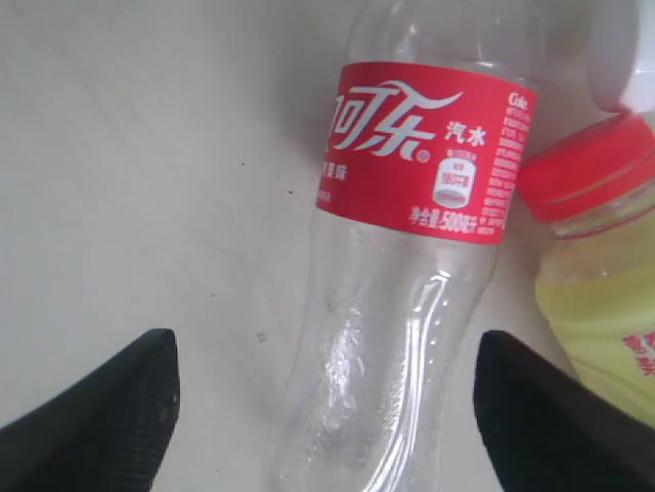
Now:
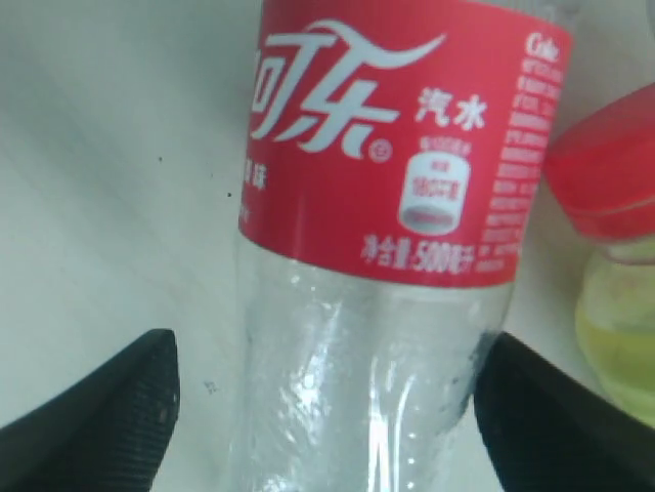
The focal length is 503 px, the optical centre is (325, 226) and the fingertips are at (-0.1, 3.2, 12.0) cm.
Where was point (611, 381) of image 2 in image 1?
[557, 321]
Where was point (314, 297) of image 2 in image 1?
[373, 248]
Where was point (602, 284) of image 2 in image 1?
[551, 258]
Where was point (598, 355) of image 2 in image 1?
[548, 302]
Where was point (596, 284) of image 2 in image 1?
[548, 260]
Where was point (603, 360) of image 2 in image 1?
[551, 304]
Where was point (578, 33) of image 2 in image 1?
[540, 94]
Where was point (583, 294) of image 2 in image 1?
[540, 270]
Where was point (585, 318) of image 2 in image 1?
[542, 281]
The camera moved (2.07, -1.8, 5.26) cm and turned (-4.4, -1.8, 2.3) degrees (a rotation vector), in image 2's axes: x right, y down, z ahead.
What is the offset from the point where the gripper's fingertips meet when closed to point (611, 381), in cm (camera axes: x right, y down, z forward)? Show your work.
Match in image 1: (557, 321)
Lens distortion: small
Without the rotation = (557, 321) rotated by (4.4, 1.8, -2.3) degrees = (577, 273)
Parallax in y = 273 - 381 = -108 px
Pixels from centre = 273 - 226 = 47 px
Depth = (focal length * move down - pixels from centre * move ahead) / parallax = (503 * (-1.8) - 47 * 5.26) / (-108) = (-905.4 - 247.22) / (-108) = -1152.62 / (-108) = 10.7 cm
Right of the camera = (x - centre x) * depth / focal length = (611 - 325) * 10.7 / 503 = 6.1 cm
Down from the camera = (y - centre y) * depth / focal length = (381 - 226) * 10.7 / 503 = 3.3 cm
Offset = (right, down, depth) - fingertips = (6.1, 3.3, 10.7) - (-0.1, 3.2, 12.0) = (6.2, 0.1, -1.3) cm
Would closing now pinch that exact spot? no
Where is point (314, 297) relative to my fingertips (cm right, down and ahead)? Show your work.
Match in image 1: (373, 248)
Lens distortion: small
Without the rotation = (373, 248) rotated by (4.4, 1.8, -2.3) degrees = (389, 207)
Parallax in y = 207 - 297 = -90 px
Pixels from centre = 207 - 226 = -19 px
Depth = (focal length * move down - pixels from centre * move ahead) / parallax = (503 * (-1.8) - (-19) * 5.26) / (-90) = (-905.4 - (-99.94)) / (-90) = -805.46 / (-90) = 8.9 cm
Right of the camera = (x - centre x) * depth / focal length = (314 - 325) * 8.9 / 503 = -0.2 cm
Down from the camera = (y - centre y) * depth / focal length = (297 - 226) * 8.9 / 503 = 1.3 cm
Offset = (right, down, depth) - fingertips = (-0.2, 1.3, 8.9) - (-0.1, 3.2, 12.0) = (-0.1, -1.9, -3.1) cm
Would closing now pinch that exact spot? no
